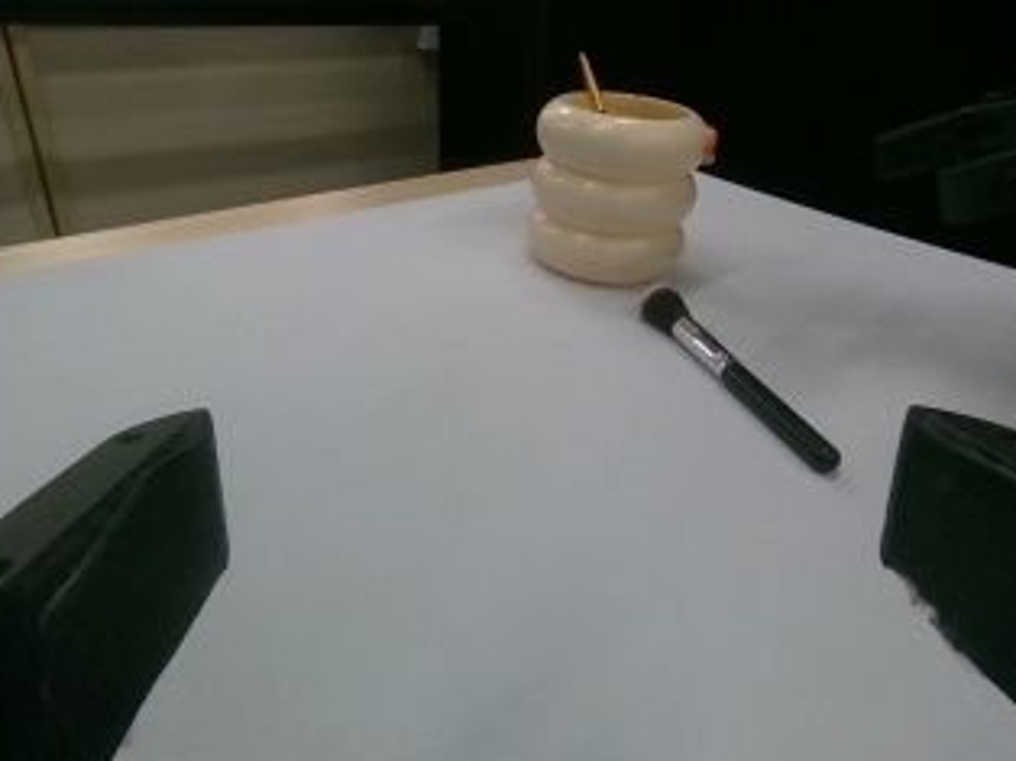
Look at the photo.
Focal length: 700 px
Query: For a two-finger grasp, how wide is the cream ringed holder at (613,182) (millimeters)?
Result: ~93 millimeters.
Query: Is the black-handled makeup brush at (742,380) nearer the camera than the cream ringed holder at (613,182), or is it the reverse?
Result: The black-handled makeup brush.
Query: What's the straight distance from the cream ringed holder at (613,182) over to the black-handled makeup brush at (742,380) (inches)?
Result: ~5.5 inches.
